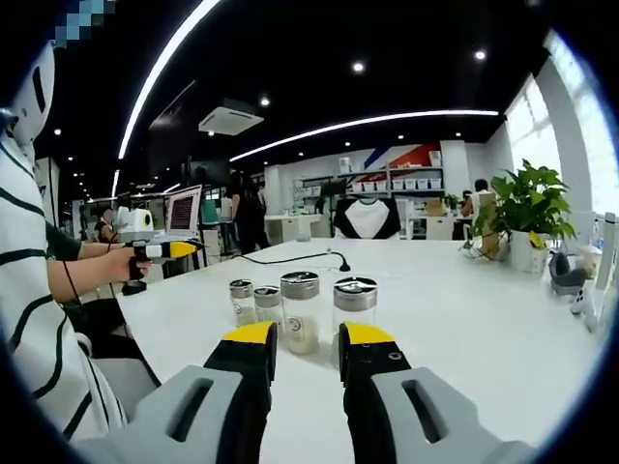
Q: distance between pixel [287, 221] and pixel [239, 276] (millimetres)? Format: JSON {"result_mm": 3103}
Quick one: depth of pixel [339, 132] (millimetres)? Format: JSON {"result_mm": 4667}
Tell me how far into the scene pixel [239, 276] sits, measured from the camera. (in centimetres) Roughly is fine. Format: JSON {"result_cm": 65}
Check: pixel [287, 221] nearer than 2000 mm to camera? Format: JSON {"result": false}
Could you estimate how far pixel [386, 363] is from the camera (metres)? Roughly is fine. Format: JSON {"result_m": 0.07}
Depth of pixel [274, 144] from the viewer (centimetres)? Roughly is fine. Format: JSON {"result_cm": 447}
